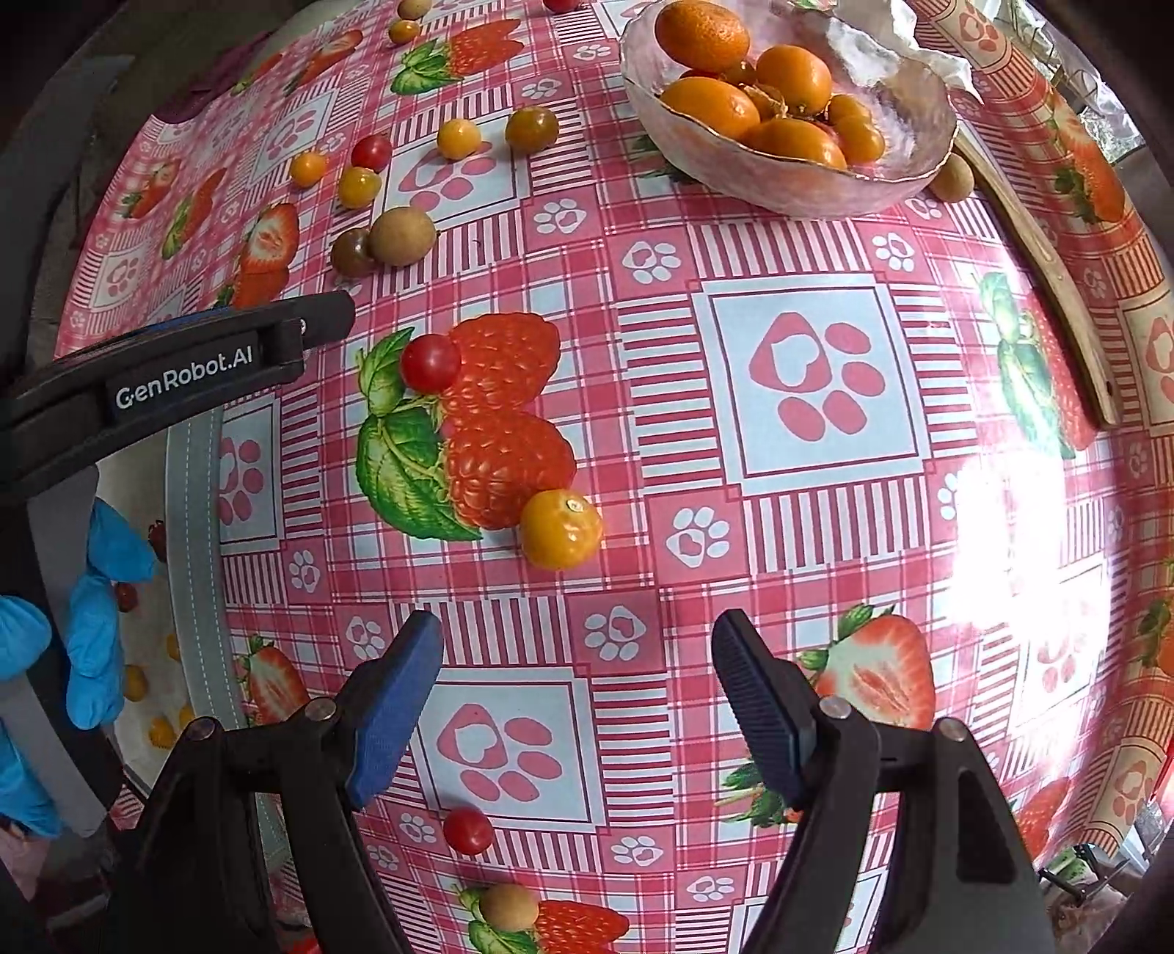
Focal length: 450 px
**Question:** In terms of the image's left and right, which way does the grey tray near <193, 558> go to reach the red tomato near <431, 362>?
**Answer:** right

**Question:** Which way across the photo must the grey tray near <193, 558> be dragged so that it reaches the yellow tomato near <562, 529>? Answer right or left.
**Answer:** right

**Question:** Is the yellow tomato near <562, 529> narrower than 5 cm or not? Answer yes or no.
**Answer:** yes

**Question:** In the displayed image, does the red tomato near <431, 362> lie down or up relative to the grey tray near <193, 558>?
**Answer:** up

